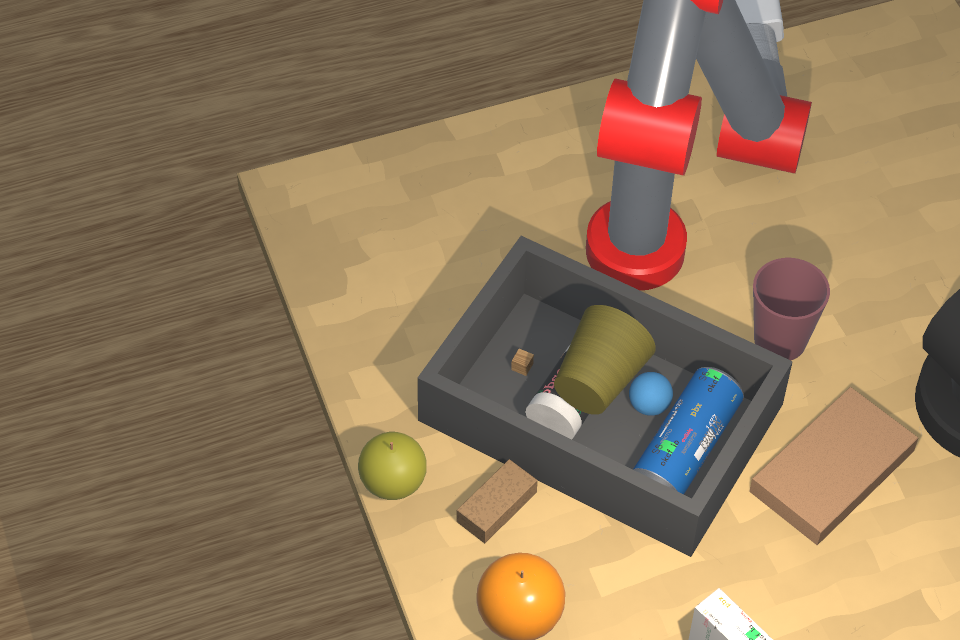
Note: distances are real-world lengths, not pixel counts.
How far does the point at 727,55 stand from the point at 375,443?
514mm

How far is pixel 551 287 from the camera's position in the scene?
7.119ft

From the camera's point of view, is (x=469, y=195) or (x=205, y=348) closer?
(x=469, y=195)

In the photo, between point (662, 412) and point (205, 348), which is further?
point (205, 348)

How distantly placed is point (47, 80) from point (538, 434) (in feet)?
5.982

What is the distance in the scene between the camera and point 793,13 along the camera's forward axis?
370.1cm

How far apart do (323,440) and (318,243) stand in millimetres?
978

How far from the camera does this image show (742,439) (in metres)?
2.019

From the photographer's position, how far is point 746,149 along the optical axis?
2.260 metres

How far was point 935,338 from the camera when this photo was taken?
6.732 feet

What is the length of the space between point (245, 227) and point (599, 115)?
117.9 cm

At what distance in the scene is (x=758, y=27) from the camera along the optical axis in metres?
2.314

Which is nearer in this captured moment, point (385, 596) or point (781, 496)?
point (781, 496)

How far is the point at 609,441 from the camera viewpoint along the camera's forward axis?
2101mm

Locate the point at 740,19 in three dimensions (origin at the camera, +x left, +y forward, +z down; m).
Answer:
(-0.254, 2.104, -0.293)

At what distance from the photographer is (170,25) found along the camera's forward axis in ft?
12.030

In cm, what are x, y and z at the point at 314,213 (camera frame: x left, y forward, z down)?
(17.4, 226.6, -11.2)
